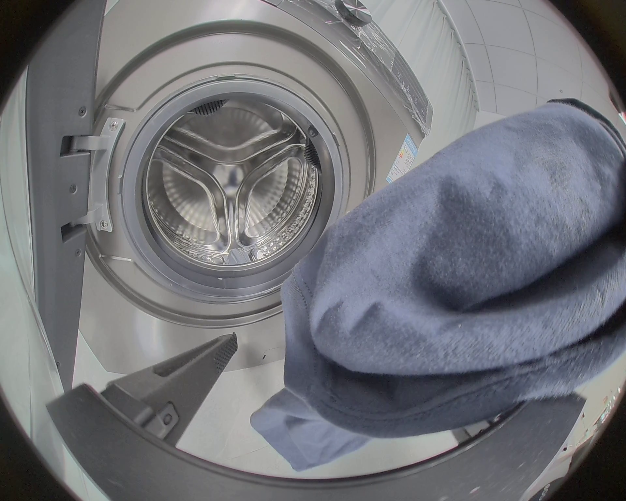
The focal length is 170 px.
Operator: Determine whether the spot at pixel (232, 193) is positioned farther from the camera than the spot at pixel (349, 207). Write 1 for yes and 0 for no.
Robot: 1
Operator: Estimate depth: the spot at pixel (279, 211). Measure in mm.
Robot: Roughly 569 mm
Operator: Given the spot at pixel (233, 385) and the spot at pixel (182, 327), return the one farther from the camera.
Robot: The spot at pixel (233, 385)
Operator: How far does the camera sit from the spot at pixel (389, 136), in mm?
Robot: Roughly 255 mm
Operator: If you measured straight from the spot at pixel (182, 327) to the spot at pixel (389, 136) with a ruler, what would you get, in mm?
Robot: Roughly 505 mm
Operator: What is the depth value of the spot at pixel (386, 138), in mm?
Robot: Roughly 255 mm
